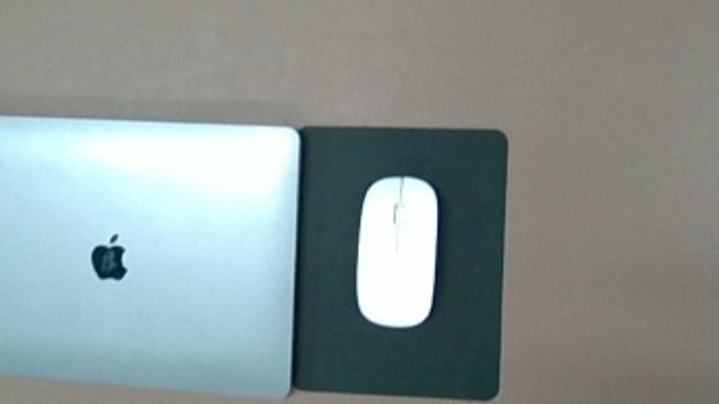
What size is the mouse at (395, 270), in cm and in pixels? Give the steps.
True size ~ 11.4 cm
Edges: (393, 326), (401, 177)
Apparent size = sqrt((401 - 393)**2 + (326 - 177)**2) = 149 px
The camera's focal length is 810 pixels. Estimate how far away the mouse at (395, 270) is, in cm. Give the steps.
Depth = focal length * true size / apparent size = 810 * 11.4 / 149 = 62.0 cm
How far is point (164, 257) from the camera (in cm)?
63.2
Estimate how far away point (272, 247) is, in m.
0.621
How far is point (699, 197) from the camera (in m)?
0.594
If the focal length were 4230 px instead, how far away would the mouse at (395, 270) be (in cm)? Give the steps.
Depth = focal length * true size / apparent size = 4230 * 11.4 / 149 = 323.6 cm
